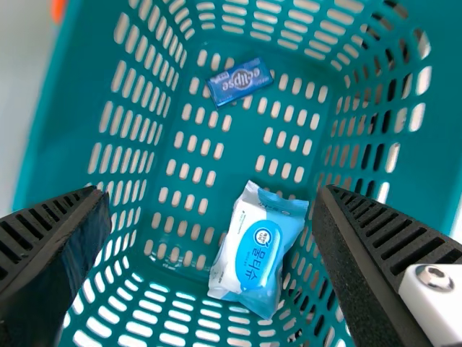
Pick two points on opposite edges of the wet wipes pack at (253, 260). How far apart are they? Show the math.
Physical span ≈ 13.3 cm
Endpoints: (239, 302), (277, 195)
Span in the image = sqrt((277 - 239)^2 + (302 - 195)^2) = 114 px
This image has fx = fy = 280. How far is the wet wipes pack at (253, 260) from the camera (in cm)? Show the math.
Distance = focal length * physical span / span in the image = 280 * 13.3 / 114 = 32.7 cm
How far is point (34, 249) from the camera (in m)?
0.076
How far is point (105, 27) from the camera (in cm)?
18.0
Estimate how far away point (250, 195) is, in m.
0.337
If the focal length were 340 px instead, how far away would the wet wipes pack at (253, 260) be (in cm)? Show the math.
Distance = focal length * physical span / span in the image = 340 * 13.3 / 114 = 39.7 cm
